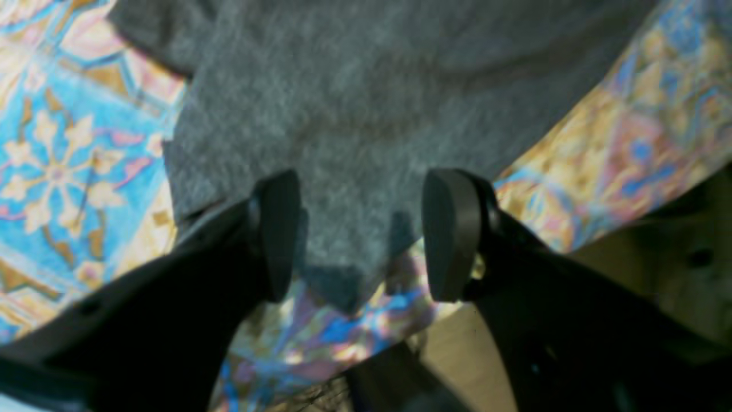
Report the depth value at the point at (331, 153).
About 7.8 in
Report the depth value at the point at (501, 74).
About 9.2 in
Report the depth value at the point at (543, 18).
About 9.3 in
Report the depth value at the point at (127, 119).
About 6.6 in
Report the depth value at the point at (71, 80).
About 6.4 in
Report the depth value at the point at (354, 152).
About 8.0 in
